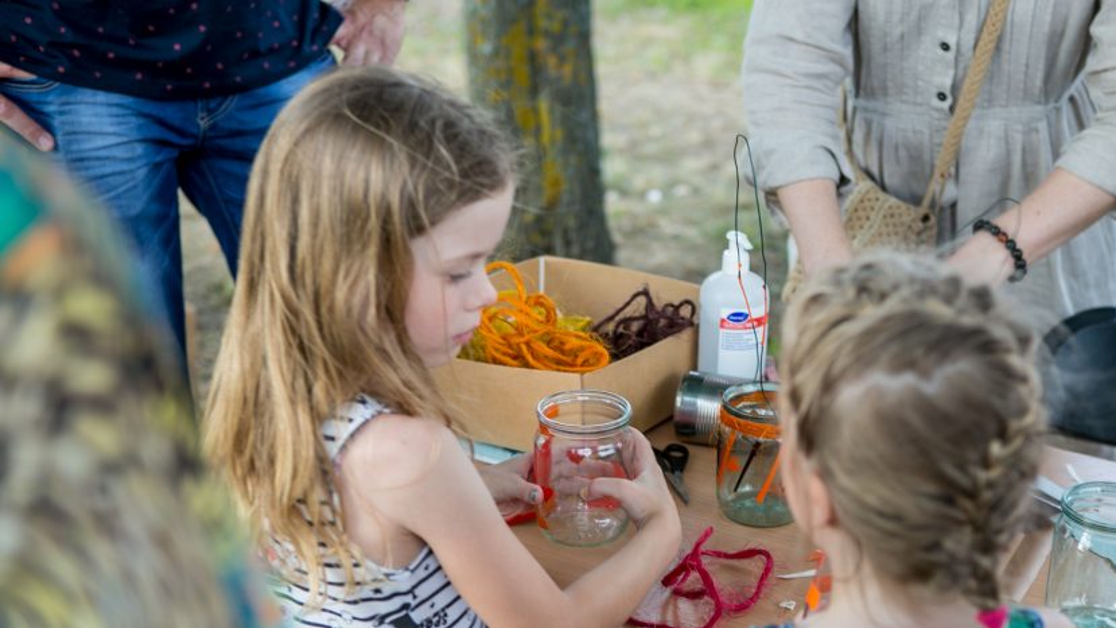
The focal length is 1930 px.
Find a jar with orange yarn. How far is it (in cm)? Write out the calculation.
Pixel: (578, 462)
Opposite edges: (576, 545), (583, 390)
Size in pixels = sqrt((583 - 576)^2 + (545 - 390)^2) = 155 px
True size ≈ 15.6 cm
Depth = focal length * true size / size in pixels = 1930 * 15.6 / 155 = 194.2 cm
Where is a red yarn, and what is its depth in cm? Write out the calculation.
Pixel: (707, 586)
Opposite edges: (633, 625), (768, 551)
Size in pixels = sqrt((768 - 633)^2 + (625 - 551)^2) = 154 px
True size ≈ 14.8 cm
Depth = focal length * true size / size in pixels = 1930 * 14.8 / 154 = 185.5 cm
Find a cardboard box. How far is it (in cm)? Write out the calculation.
Pixel: (524, 388)
Opposite edges: (454, 407), (696, 302)
Size in pixels = sqrt((696 - 454)^2 + (407 - 302)^2) = 264 px
True size ≈ 29.1 cm
Depth = focal length * true size / size in pixels = 1930 * 29.1 / 264 = 212.7 cm
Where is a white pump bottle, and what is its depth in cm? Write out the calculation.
Pixel: (733, 316)
Opposite edges: (731, 375), (735, 232)
Size in pixels = sqrt((735 - 731)^2 + (375 - 232)^2) = 143 px
True size ≈ 15.9 cm
Depth = focal length * true size / size in pixels = 1930 * 15.9 / 143 = 214.6 cm
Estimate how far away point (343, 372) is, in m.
1.73
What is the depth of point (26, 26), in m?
2.29
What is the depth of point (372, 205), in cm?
169.3
